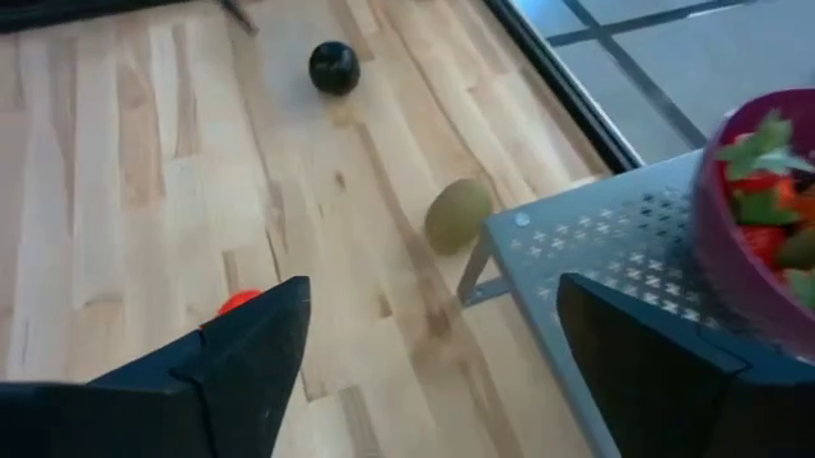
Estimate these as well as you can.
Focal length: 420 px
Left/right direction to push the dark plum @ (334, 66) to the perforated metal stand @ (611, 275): right.
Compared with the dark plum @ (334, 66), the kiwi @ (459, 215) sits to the right in the photo.
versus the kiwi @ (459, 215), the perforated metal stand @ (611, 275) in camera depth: closer
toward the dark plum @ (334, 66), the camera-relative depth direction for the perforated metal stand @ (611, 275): farther
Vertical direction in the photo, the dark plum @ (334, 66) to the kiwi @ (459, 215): down.
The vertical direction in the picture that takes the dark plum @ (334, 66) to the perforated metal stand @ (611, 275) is down.
